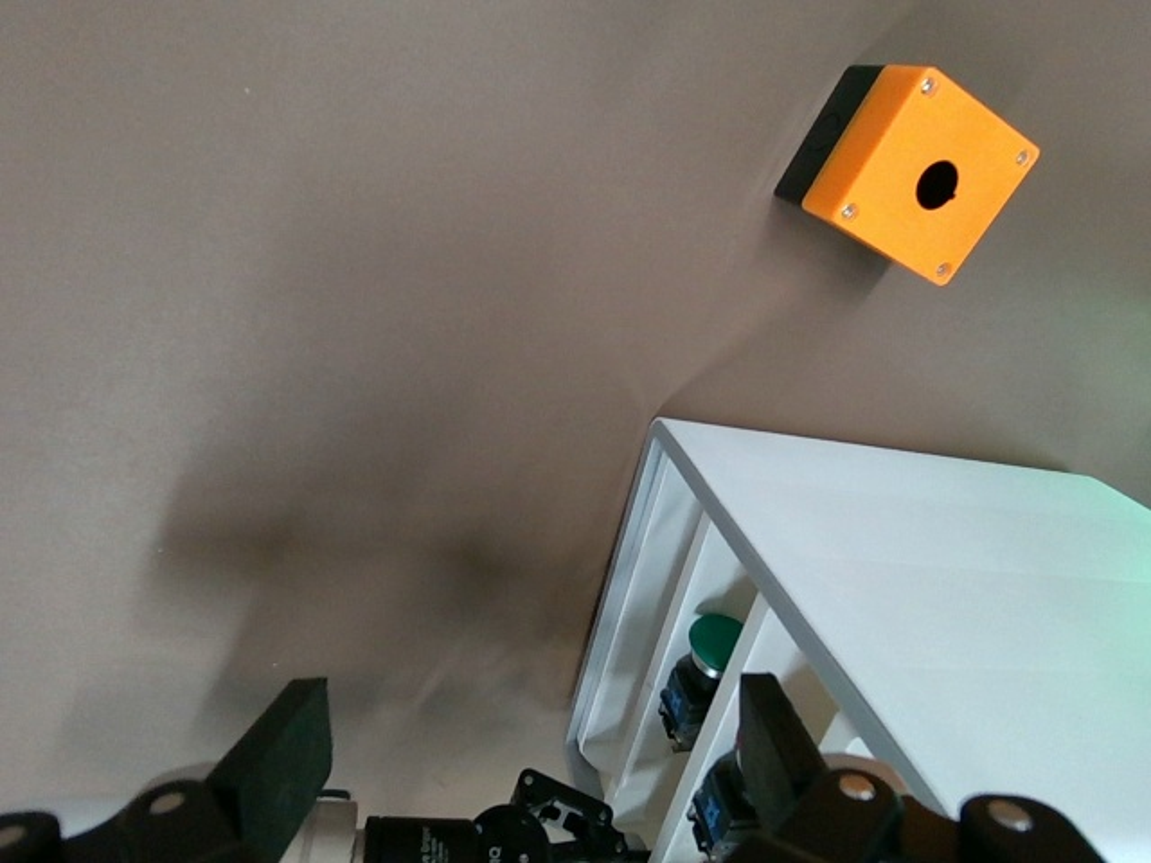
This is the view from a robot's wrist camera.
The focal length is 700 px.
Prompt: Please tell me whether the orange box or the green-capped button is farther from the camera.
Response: the green-capped button

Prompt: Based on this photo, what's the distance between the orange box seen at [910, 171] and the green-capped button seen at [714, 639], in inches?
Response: around 9.7 inches

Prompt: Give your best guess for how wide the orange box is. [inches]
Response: around 3.9 inches

